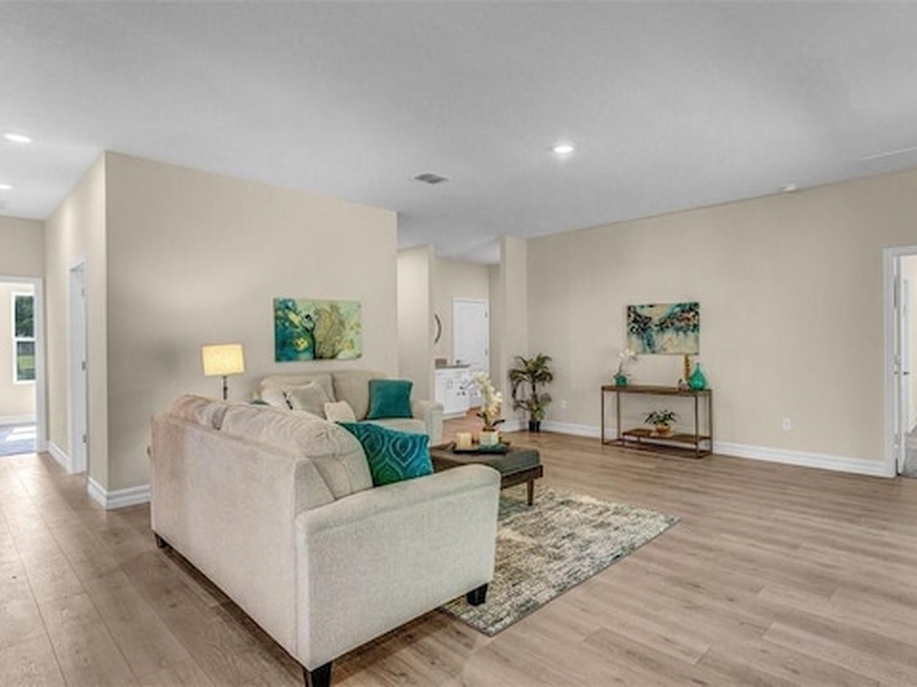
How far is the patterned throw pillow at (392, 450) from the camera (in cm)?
233.0
